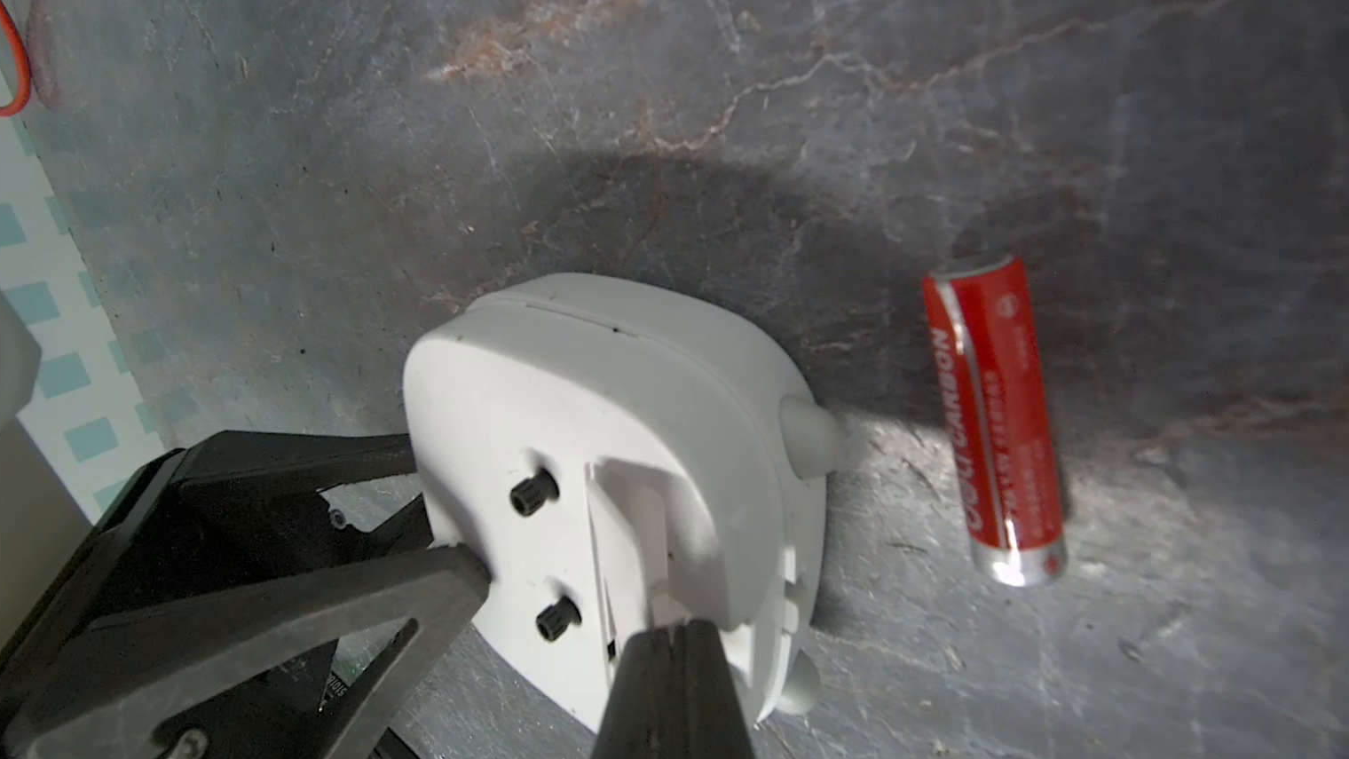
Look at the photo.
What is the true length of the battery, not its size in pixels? 48 mm.
